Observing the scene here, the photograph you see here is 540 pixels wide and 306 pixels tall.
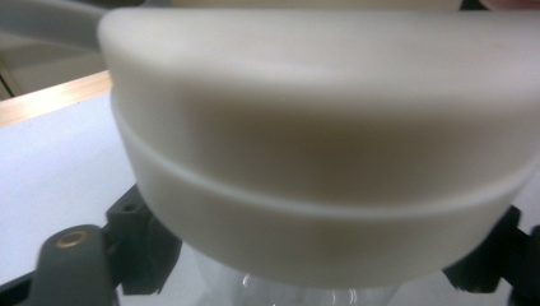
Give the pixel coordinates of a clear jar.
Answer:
(280, 293)

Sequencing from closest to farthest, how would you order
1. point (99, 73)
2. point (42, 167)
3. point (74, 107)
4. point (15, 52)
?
point (42, 167) < point (74, 107) < point (99, 73) < point (15, 52)

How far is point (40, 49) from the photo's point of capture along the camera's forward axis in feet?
3.52

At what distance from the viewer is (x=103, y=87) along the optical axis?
30.8cm

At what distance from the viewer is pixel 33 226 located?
14.1 cm

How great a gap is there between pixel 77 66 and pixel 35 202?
1320 mm

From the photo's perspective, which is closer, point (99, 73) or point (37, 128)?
point (37, 128)

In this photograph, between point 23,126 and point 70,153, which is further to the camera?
point 23,126

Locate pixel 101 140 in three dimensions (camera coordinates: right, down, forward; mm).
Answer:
(-121, -8, 197)

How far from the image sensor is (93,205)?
15.3cm

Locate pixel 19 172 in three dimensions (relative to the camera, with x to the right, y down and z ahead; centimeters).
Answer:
(-15.4, 1.3, 17.0)

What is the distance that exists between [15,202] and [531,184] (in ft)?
1.03

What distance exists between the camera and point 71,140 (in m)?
0.20

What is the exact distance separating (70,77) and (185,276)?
1417 mm

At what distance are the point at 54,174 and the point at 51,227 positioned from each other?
4.4cm

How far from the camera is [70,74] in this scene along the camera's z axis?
3.896 ft

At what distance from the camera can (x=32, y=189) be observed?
0.525 ft

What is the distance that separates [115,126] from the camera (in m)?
0.21
